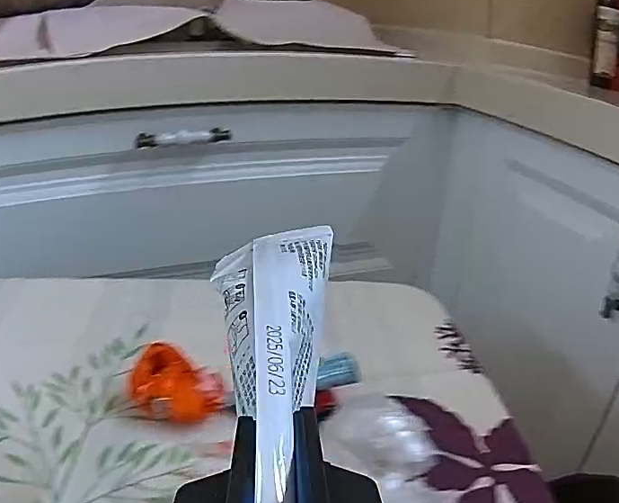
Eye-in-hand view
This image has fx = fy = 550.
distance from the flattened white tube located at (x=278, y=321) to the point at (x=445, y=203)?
0.78 m

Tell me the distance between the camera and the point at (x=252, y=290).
0.13 m

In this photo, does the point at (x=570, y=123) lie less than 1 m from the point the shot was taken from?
Yes

